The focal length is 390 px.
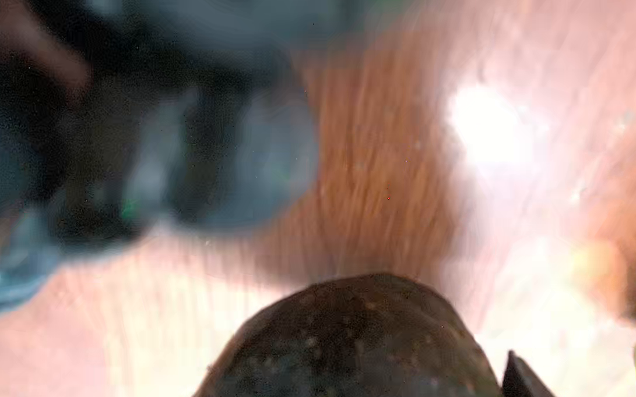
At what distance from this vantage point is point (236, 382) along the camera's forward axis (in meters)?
0.07

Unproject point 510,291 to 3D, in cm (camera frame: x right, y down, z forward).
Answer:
(6.1, 2.7, 12.0)

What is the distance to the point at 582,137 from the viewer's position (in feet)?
0.27

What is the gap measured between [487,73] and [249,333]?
0.07 m

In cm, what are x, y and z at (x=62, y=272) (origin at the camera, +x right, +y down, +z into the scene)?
(-6.5, 1.7, 11.6)

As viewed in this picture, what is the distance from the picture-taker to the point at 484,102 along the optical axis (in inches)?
3.04

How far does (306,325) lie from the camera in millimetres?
75

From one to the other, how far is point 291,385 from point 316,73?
0.05 m

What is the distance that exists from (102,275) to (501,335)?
0.12m

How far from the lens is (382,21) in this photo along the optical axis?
0.07 m

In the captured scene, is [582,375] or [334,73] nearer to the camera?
[334,73]

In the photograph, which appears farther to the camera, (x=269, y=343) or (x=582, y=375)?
(x=582, y=375)

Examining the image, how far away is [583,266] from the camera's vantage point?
112 mm

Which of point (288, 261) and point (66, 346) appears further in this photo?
point (66, 346)

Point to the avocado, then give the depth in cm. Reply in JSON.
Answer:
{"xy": [344, 334], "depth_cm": 7.2}

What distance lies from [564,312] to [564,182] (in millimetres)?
58

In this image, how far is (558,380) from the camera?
157 millimetres

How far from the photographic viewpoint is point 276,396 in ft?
0.22
